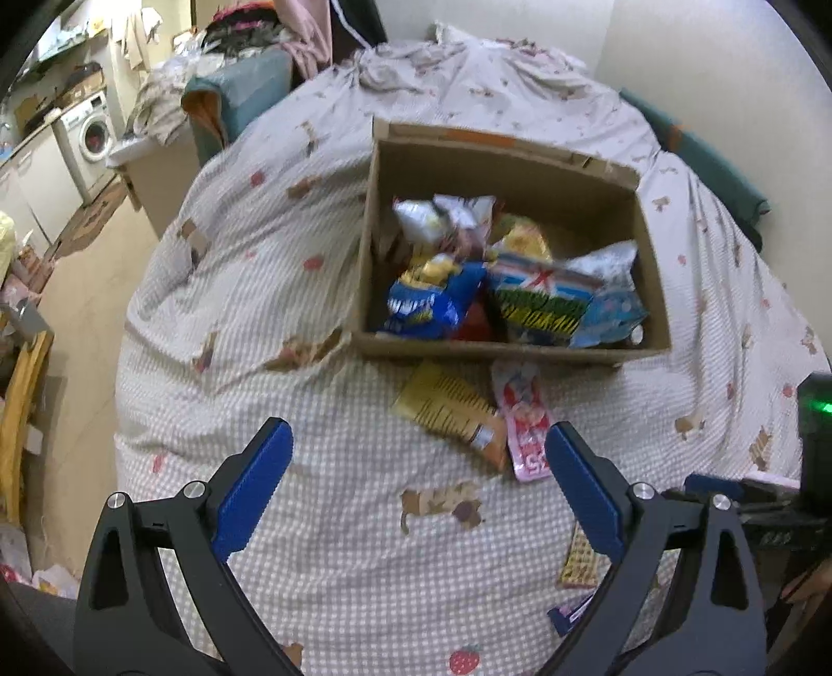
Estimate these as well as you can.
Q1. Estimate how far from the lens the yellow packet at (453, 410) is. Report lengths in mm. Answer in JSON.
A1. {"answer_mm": 252}

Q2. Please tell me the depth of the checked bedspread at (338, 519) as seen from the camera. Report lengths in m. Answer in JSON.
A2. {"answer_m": 0.203}

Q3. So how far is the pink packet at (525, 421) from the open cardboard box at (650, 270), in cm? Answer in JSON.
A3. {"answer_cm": 19.8}

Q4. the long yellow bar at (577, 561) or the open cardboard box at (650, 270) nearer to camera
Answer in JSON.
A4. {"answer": "long yellow bar"}

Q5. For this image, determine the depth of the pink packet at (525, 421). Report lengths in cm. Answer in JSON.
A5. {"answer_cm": 25.6}

